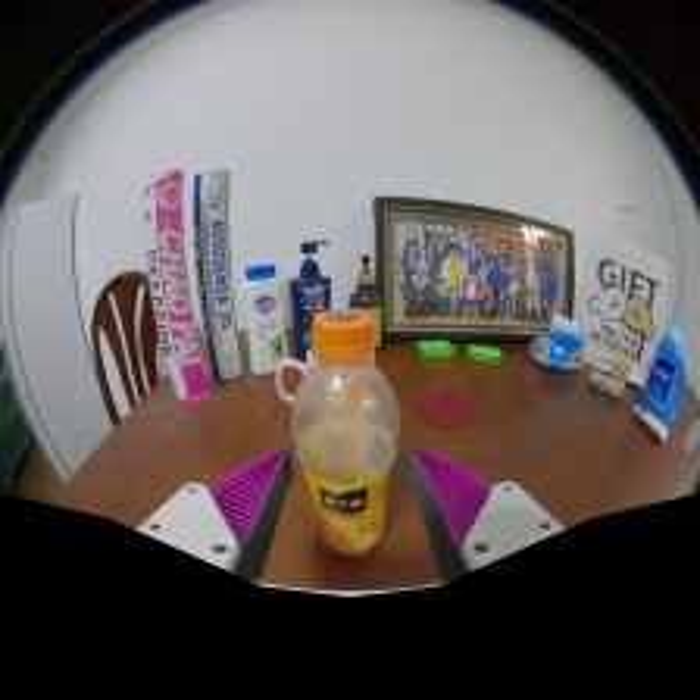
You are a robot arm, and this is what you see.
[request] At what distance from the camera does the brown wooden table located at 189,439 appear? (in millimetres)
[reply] about 331 mm
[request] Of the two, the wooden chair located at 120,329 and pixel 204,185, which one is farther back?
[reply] the wooden chair located at 120,329
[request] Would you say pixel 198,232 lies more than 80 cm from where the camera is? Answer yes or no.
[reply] no
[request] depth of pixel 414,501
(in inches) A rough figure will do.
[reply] about 10 in
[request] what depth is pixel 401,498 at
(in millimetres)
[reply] about 260 mm
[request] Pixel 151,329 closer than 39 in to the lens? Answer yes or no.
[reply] yes
